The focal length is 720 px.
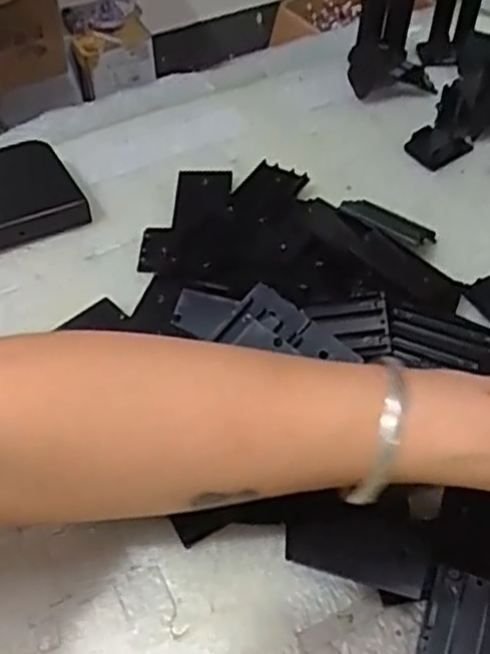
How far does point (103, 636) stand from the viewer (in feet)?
0.971

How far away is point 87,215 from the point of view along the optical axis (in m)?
0.462

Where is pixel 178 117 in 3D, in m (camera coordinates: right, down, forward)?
(-0.049, -0.153, 0.544)

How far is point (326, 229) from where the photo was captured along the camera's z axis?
424 mm

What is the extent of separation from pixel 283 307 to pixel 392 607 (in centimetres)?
16.0

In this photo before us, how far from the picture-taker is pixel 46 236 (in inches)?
17.95

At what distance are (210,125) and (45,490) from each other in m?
0.351

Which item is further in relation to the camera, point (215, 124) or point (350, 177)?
point (215, 124)

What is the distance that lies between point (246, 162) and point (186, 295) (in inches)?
6.00

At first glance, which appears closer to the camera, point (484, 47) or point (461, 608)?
point (461, 608)

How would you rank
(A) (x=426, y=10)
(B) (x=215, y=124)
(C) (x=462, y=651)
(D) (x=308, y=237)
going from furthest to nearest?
(A) (x=426, y=10)
(B) (x=215, y=124)
(D) (x=308, y=237)
(C) (x=462, y=651)

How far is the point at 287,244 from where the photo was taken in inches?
16.18

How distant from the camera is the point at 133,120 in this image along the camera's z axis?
544 millimetres

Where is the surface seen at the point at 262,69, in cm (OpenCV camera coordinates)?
(1.3, -19.6, 57.1)

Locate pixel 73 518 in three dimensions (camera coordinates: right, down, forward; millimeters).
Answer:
(-64, 71, 261)

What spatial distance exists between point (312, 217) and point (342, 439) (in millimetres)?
212

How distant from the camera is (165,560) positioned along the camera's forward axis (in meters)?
0.318

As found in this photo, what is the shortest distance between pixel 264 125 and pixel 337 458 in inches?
13.46

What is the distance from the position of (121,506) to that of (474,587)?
0.156 m

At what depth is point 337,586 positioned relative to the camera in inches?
12.11

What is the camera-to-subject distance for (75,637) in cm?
29.6

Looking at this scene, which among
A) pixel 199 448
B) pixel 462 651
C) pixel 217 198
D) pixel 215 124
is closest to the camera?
pixel 199 448
